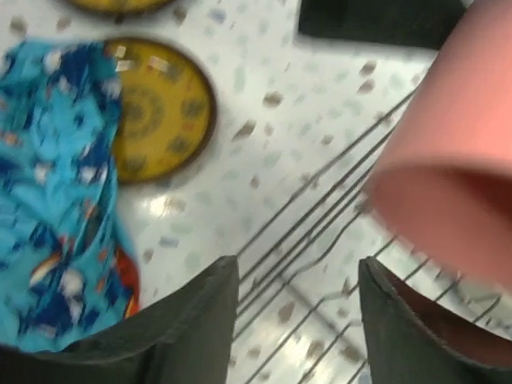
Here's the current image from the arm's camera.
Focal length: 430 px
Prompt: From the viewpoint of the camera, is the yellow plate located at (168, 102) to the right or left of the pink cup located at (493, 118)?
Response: left

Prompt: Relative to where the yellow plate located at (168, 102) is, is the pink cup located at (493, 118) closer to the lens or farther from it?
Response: closer

